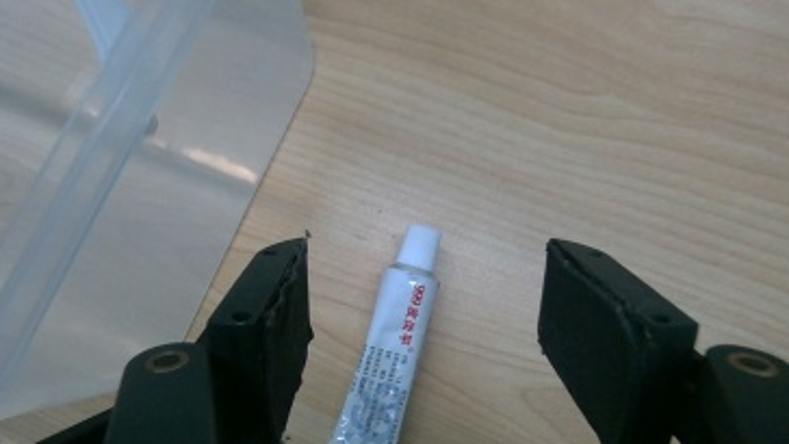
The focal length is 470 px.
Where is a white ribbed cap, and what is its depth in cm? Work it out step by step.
Position in the image: (421, 237)
Endpoints: (414, 267), (426, 225)
Apparent span = sqrt((426 - 414)^2 + (267 - 225)^2) = 44 px
True span ≈ 1.7 cm
Depth = focal length * true span / apparent span = 470 * 1.7 / 44 = 18.2 cm
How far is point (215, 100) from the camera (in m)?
0.201
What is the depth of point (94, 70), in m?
0.213
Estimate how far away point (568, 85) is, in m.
0.206
